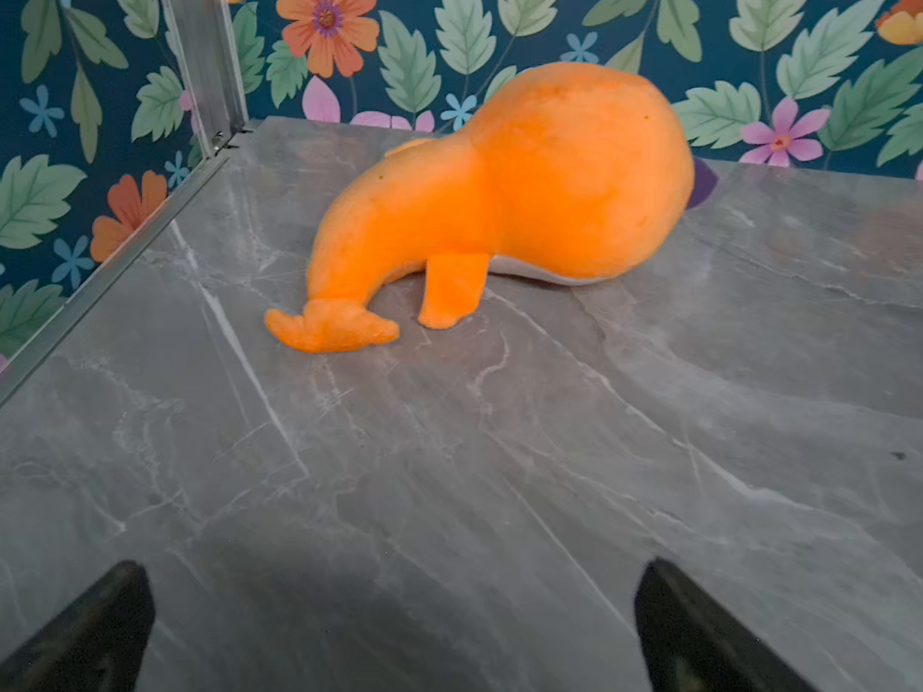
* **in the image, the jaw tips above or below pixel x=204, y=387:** below
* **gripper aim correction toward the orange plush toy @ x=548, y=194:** 7cm to the right / 2cm up
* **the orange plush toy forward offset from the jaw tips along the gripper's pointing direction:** 16cm
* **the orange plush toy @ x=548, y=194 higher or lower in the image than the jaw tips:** higher
